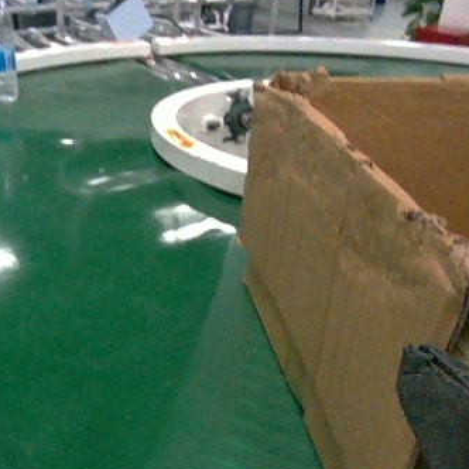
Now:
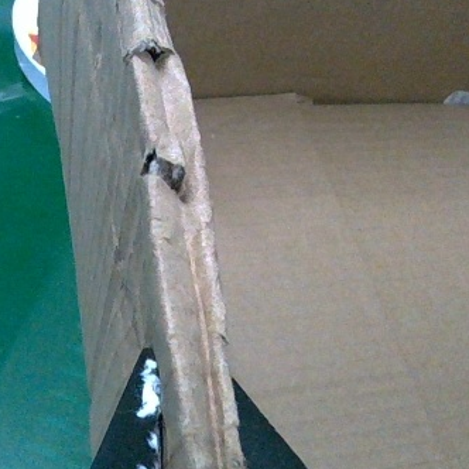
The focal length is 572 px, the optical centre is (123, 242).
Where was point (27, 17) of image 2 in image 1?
[165, 121]
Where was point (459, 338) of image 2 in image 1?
out of view
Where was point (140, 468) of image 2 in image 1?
on the gripper
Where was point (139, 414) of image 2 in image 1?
on the gripper
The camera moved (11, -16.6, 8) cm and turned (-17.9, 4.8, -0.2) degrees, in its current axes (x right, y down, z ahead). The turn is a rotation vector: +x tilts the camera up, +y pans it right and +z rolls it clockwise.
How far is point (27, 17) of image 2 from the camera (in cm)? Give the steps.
Same point in image 1: (165, 121)
Lens distortion: small
Without the rotation = (165, 121) rotated by (17.9, -4.8, 0.2) degrees = (120, -85)
Disparity in y = -85 - 17 = -102 px
Pixels from centre = -85 - 242 = -327 px
Depth = (focal length * move down - pixels from centre * move ahead) / disparity = (572 * (-16.6) - (-327) * 8) / (-102) = (-9495.2 - (-2616)) / (-102) = -6879.2 / (-102) = 67.4 cm
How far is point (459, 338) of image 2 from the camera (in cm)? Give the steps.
Same point in image 1: out of view, so can't triangulate
Depth: about 28.8 cm
